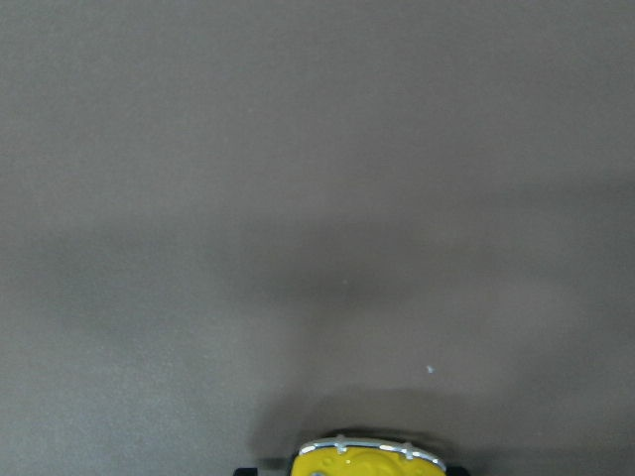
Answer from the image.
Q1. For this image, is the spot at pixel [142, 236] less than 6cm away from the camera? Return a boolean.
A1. false

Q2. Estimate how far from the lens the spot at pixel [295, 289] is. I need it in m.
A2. Approximately 0.122m.

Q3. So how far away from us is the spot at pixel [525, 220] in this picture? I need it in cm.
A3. I'd say 11.2cm.

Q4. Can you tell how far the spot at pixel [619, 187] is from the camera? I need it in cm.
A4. Close to 10.8cm.

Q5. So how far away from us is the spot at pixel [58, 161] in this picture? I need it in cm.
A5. Around 11.1cm.

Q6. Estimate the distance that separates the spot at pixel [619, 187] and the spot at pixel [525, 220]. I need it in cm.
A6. Around 2.2cm.

